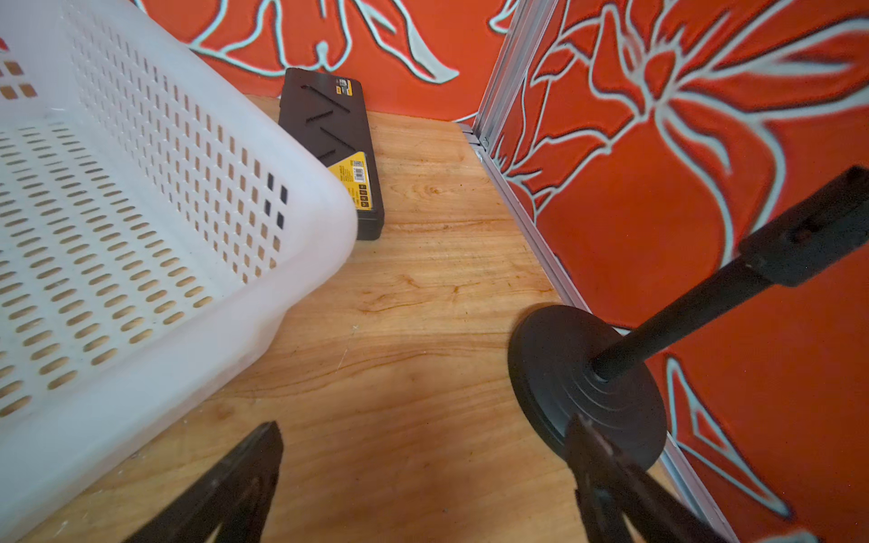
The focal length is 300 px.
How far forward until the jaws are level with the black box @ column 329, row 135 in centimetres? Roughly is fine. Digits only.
26
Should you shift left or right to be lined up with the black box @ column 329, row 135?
left
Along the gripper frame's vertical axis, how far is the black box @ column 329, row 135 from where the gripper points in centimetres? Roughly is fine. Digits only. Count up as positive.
6
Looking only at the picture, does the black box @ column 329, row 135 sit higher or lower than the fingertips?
higher
